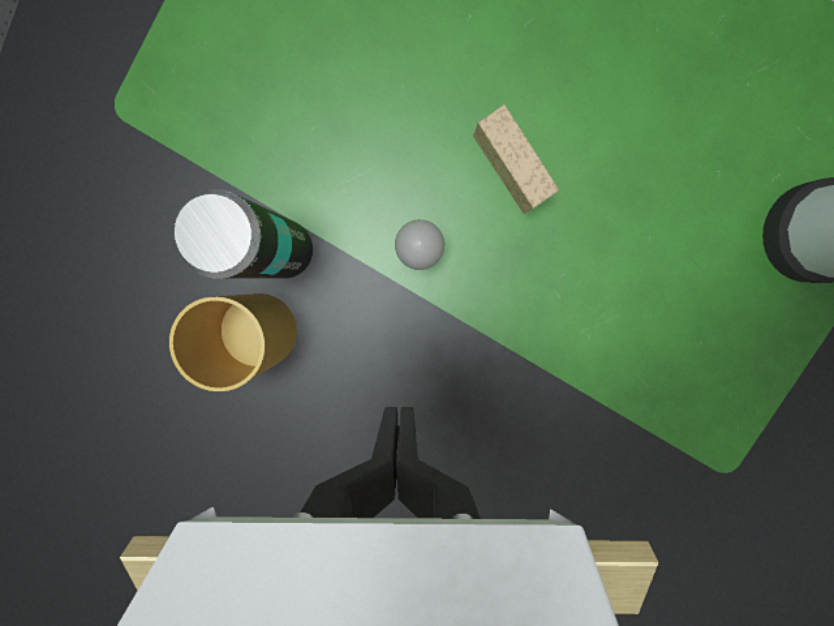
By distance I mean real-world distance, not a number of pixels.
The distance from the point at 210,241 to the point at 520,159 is 24 centimeters.
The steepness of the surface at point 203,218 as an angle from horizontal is 0°.
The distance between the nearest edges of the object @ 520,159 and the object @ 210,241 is 17 centimeters.
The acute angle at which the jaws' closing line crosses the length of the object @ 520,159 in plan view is 56°.
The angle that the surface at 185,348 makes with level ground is 90°.
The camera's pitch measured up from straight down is 5°.
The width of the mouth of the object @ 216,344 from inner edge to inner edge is 6 centimeters.
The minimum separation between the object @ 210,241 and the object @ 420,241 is 7 centimeters.
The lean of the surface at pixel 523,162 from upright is 90°.
